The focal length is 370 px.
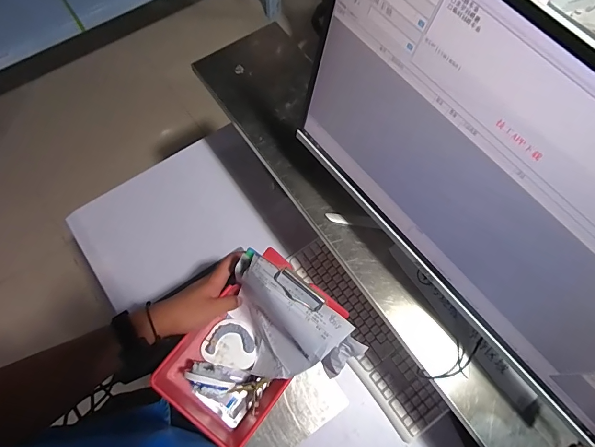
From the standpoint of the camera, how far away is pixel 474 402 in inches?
20.59

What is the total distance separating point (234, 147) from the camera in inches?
33.67

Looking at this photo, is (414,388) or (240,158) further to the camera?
(240,158)

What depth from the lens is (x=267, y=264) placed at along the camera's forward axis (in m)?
0.439

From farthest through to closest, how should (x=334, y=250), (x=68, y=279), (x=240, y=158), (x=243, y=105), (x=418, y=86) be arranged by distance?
(x=68, y=279) → (x=240, y=158) → (x=243, y=105) → (x=334, y=250) → (x=418, y=86)

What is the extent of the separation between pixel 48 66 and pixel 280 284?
1873 mm

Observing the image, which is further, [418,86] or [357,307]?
[357,307]

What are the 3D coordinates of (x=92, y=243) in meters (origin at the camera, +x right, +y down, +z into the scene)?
(-0.457, 0.045, 0.822)

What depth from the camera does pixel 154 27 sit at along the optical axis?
75.45 inches

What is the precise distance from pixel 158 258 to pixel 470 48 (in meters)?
0.743

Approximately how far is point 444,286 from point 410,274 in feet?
0.354

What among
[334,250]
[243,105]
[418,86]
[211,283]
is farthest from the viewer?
[243,105]

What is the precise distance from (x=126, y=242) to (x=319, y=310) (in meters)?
0.576

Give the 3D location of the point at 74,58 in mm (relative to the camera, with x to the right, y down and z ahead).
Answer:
(-1063, -786, 1764)

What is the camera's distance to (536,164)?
0.992 ft

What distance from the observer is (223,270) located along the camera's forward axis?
0.538 meters

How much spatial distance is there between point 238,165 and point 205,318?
439mm

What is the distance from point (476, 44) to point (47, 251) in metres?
1.696

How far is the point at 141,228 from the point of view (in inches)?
33.13

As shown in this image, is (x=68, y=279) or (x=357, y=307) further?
(x=68, y=279)

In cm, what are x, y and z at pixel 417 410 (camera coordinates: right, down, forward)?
(22.7, 35.3, 69.8)

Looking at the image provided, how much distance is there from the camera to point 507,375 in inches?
20.88

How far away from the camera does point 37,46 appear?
139.0 cm
